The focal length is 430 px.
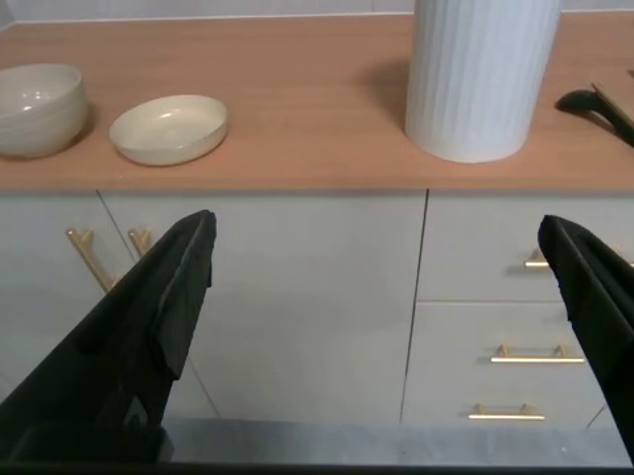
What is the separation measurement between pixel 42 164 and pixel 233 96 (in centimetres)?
21.8

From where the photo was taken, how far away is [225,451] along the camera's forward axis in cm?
93.1

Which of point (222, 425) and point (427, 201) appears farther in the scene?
point (222, 425)

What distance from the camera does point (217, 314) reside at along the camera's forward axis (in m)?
0.625

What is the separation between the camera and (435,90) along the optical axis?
385mm

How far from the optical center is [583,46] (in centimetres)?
59.7

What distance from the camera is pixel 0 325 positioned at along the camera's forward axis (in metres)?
0.702

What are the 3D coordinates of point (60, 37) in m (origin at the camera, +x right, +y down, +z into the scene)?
(-0.433, -0.340, 0.756)

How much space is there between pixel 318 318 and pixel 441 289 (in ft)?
0.579

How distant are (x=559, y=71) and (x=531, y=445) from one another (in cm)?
73.4

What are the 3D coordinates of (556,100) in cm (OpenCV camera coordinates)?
(28.5, -16.3, 48.8)

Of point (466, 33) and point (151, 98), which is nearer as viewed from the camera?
point (466, 33)

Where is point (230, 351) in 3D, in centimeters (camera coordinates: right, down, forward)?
(-13.6, 18.2, 69.7)

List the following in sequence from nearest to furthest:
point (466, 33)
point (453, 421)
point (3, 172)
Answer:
1. point (466, 33)
2. point (3, 172)
3. point (453, 421)

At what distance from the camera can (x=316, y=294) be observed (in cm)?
56.7

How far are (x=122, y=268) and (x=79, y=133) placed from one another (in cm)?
17.1

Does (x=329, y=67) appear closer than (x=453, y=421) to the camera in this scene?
Yes

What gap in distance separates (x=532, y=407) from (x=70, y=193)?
79.3 centimetres

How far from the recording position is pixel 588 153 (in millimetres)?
416

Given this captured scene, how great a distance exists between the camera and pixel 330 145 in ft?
1.438

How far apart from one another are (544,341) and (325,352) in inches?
12.88

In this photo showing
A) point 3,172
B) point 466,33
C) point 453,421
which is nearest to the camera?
point 466,33

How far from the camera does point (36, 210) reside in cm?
50.6
